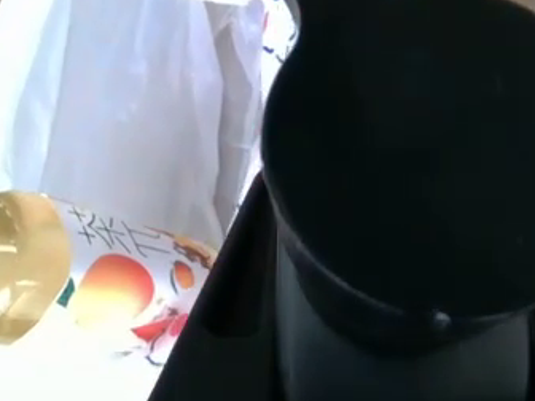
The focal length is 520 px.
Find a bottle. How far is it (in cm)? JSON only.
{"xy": [26, 261], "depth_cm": 21.7}
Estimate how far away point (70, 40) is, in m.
0.330
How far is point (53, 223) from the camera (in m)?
0.234
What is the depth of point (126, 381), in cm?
24.5
